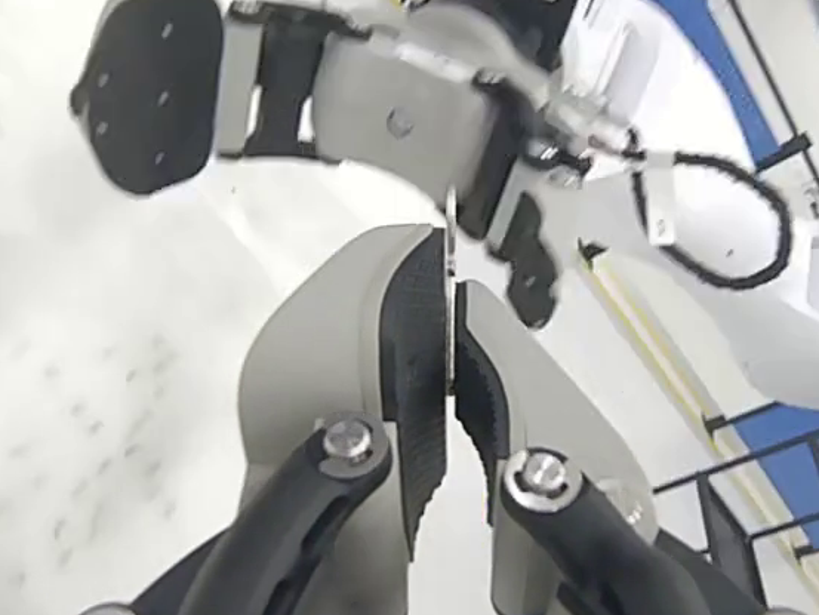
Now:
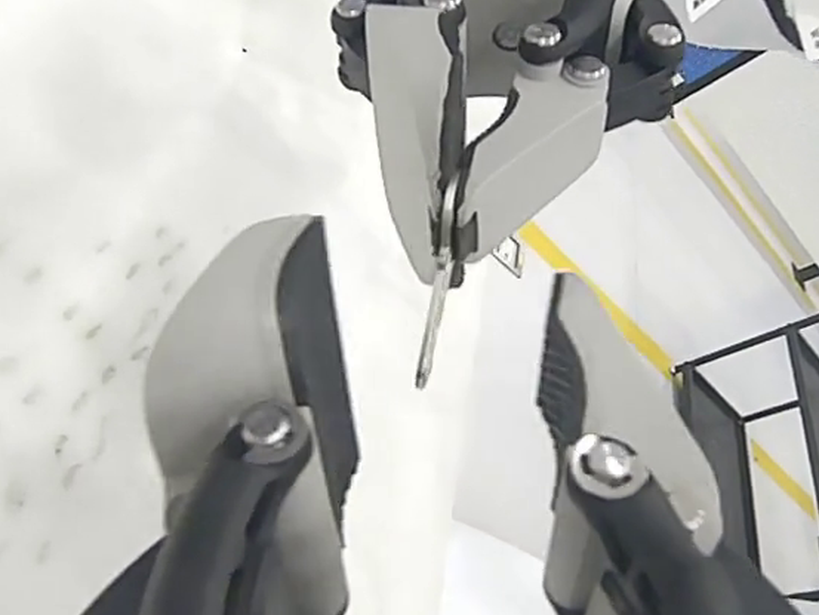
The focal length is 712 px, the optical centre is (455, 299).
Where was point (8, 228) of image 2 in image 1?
[32, 328]
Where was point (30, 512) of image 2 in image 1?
[29, 585]
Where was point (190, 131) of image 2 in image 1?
[186, 255]
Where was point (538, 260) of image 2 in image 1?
hidden
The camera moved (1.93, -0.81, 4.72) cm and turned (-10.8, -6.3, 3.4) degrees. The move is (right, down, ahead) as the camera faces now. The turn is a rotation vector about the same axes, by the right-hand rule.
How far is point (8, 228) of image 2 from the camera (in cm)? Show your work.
Same point in image 1: (32, 328)
Lens distortion: too large to triangulate
Depth ~ 23.9 cm
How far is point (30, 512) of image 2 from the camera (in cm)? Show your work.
Same point in image 1: (29, 585)
Lens distortion: too large to triangulate
Depth ~ 21.3 cm
